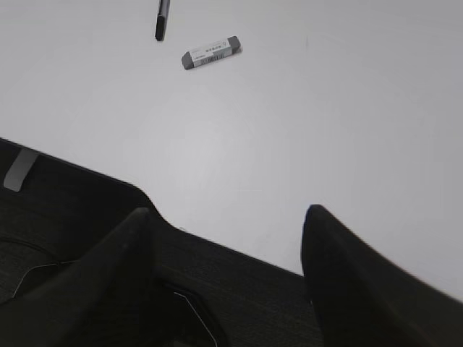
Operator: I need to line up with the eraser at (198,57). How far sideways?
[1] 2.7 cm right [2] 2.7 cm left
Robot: [2]
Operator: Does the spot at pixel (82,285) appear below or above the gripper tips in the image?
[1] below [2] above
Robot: [1]
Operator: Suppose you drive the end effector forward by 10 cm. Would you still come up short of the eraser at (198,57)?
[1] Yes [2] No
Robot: [1]
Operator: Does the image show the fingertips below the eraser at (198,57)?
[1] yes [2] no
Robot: [1]
